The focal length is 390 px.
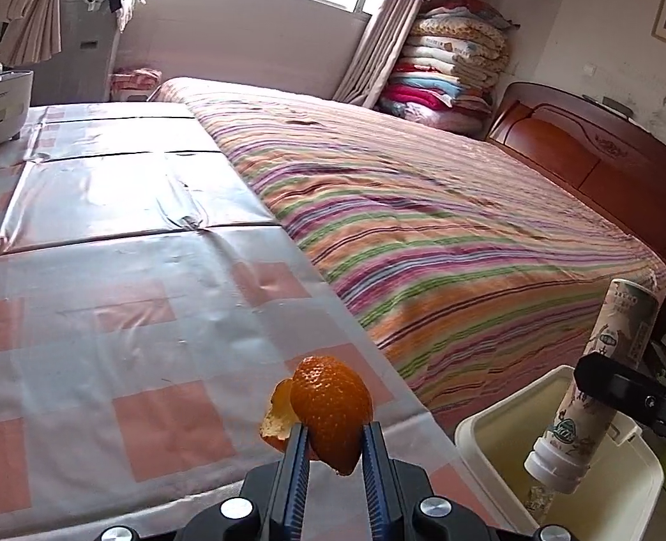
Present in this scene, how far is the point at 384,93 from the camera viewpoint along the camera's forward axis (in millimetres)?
2770

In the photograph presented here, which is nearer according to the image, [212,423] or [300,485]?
[300,485]

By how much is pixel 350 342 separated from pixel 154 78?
7.413 feet

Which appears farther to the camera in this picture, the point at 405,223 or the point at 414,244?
the point at 405,223

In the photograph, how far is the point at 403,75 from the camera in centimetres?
265.0

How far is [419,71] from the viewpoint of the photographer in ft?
8.347

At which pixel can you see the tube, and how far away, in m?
(620, 324), 0.147 m

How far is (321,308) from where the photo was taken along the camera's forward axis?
315 mm

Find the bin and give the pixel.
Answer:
(591, 476)

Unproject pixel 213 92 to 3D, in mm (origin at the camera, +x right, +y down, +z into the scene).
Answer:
(-365, -567, 1102)

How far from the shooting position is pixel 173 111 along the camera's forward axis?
2.582ft

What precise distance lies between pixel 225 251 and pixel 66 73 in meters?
1.917

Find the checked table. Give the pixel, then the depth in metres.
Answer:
(16, 310), 0.214 metres

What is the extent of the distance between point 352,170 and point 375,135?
0.493 metres

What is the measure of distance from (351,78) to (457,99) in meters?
0.846

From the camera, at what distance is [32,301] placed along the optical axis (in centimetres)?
22.6

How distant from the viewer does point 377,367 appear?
0.274 m

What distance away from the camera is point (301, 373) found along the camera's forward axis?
5.27 inches

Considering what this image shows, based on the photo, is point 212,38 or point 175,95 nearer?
point 175,95

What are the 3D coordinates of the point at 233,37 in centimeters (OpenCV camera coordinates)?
(-66.5, -162.5, 229.2)
